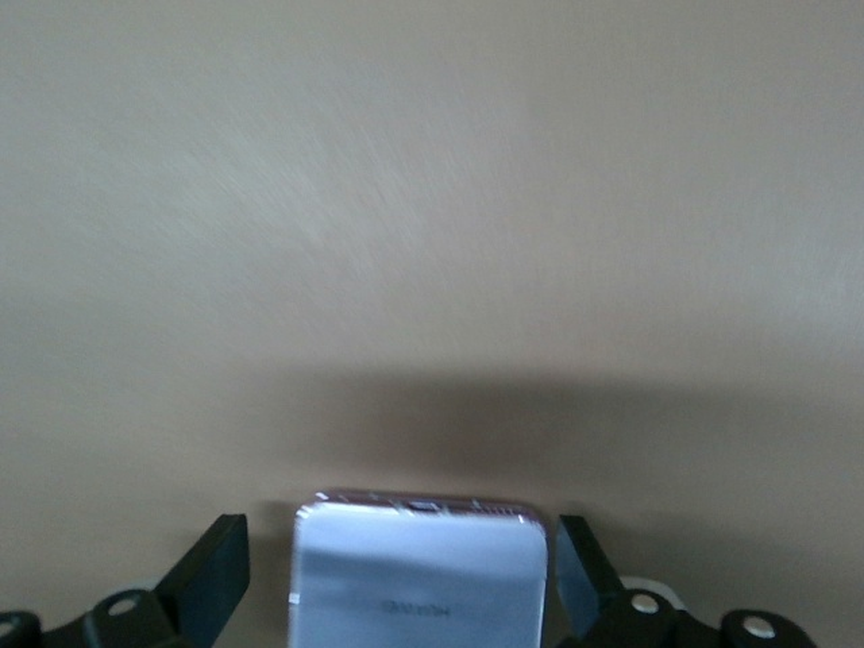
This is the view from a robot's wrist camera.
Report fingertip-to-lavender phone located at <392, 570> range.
My estimate: 18 millimeters.
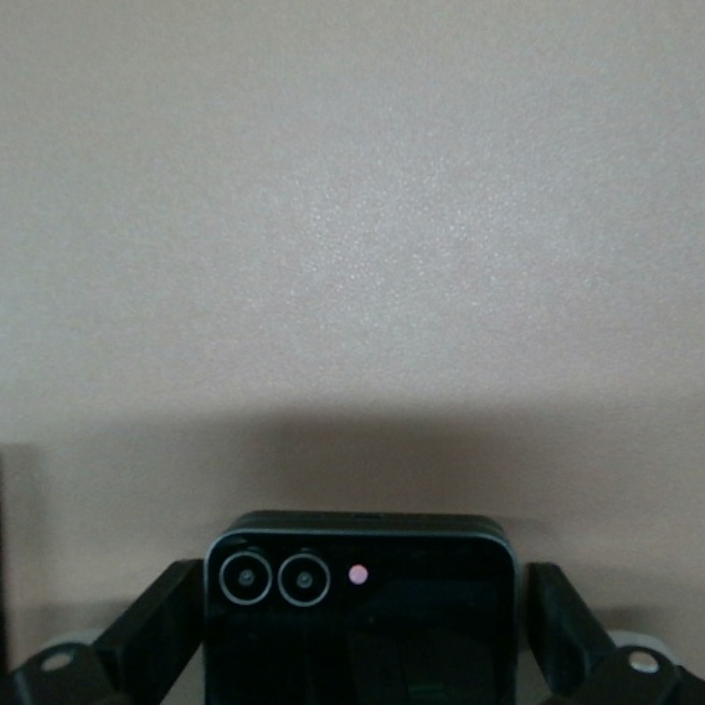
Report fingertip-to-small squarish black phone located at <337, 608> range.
My estimate: 38 millimeters.
